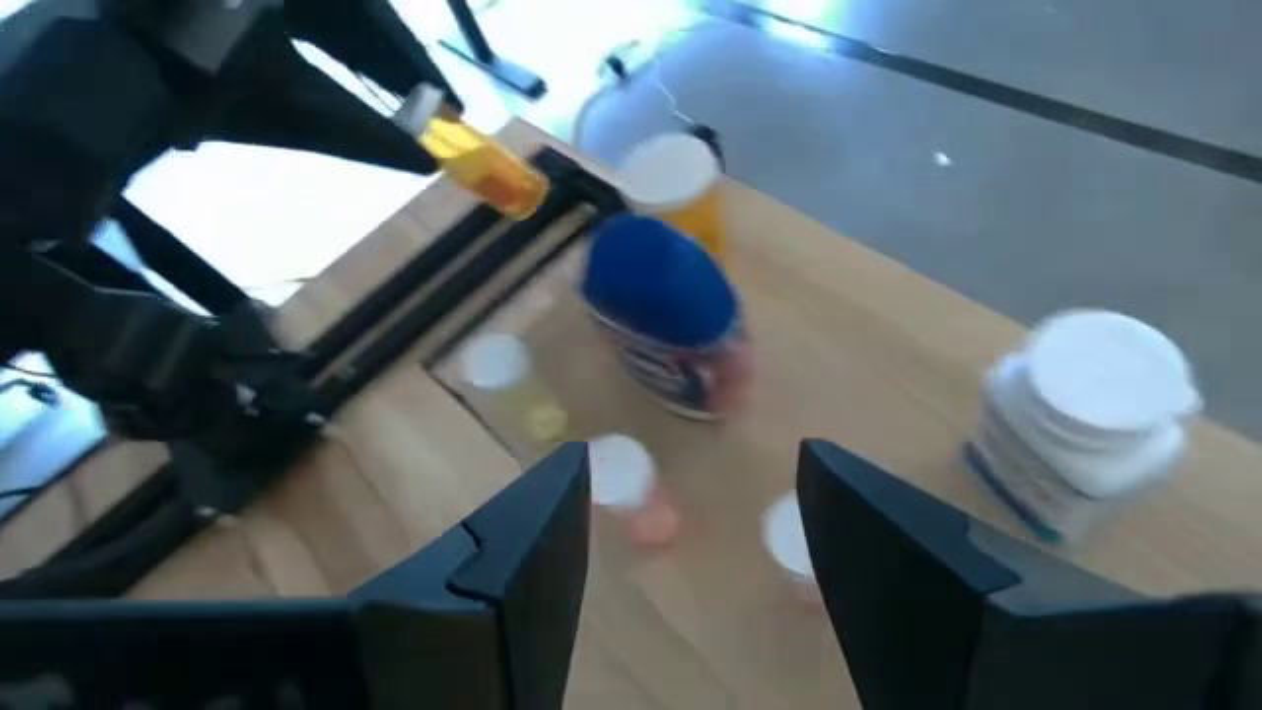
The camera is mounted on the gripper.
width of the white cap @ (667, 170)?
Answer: Around 4.4 cm, I'd say.
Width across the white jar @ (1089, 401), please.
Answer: My estimate is 5.1 cm.
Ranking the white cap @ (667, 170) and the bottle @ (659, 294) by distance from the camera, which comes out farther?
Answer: The white cap, by depth.
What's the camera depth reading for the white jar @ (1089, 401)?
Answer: 17.3 cm or so.
